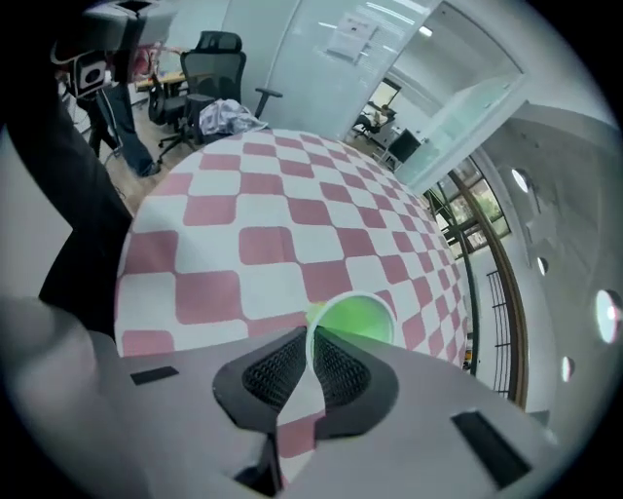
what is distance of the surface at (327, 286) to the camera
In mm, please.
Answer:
219mm
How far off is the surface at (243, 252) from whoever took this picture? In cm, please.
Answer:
19.2cm
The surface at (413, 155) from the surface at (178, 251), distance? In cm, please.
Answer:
187.9cm
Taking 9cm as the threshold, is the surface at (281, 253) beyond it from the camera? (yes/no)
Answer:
yes
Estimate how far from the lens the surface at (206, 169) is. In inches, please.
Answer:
8.8in
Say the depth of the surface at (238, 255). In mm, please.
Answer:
187mm
